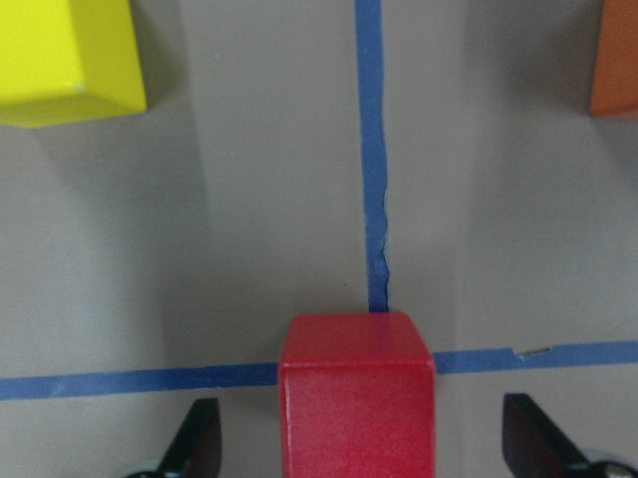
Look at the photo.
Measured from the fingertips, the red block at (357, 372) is 2 cm away.
